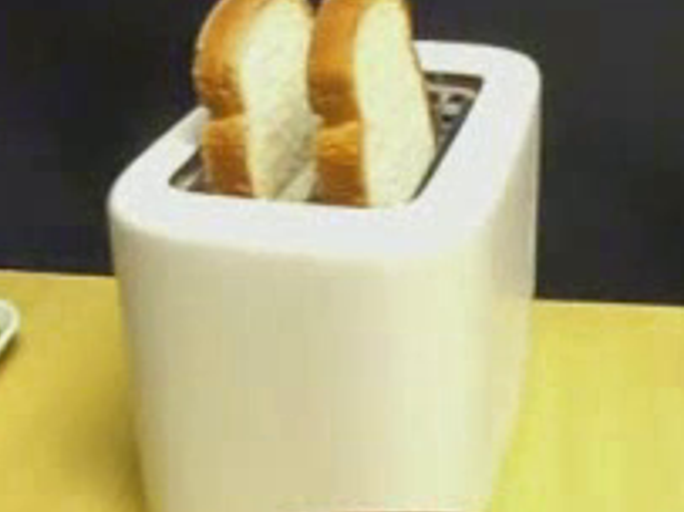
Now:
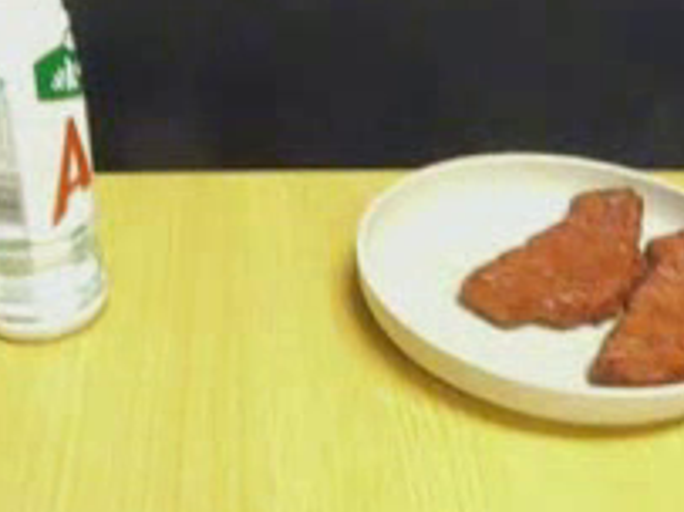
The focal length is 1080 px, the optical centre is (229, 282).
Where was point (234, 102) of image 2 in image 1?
out of view
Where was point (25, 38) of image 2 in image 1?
out of view
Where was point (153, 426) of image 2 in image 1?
out of view
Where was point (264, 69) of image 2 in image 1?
out of view
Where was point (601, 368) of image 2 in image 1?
out of view
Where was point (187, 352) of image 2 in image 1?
out of view
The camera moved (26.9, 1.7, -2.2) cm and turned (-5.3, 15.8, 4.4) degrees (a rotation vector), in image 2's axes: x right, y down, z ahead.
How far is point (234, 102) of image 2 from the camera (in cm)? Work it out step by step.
In image 1: out of view, so can't triangulate
Estimated depth ~ 74.6 cm
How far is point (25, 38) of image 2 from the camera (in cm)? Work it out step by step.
In image 1: out of view, so can't triangulate
Estimated depth ~ 42.0 cm
